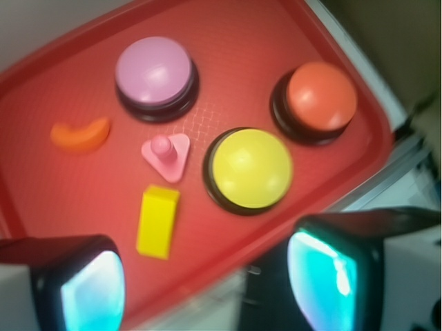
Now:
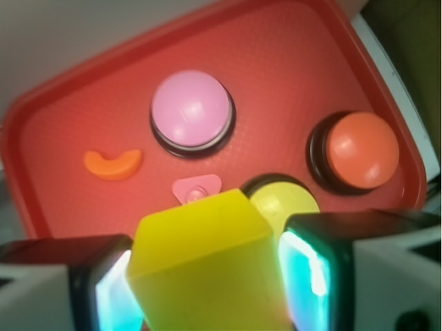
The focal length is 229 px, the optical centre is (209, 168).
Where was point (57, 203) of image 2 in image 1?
[26, 181]
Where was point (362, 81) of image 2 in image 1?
[315, 41]
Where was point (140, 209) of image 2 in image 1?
[111, 178]
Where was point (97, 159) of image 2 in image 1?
[65, 130]
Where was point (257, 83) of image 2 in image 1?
[217, 50]
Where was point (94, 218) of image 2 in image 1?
[64, 191]
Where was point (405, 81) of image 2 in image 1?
[358, 41]
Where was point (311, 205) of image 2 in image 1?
[278, 148]
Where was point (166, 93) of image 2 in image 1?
[128, 57]
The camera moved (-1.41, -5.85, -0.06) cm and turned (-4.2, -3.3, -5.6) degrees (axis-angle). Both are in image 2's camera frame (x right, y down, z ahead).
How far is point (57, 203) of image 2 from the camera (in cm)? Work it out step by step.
Same point in image 1: (26, 181)
Lens distortion: too large to triangulate
Depth ≈ 23.2 cm
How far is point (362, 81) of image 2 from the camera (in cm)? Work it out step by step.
Same point in image 1: (315, 41)
Lens distortion: too large to triangulate
Depth ≈ 24.0 cm
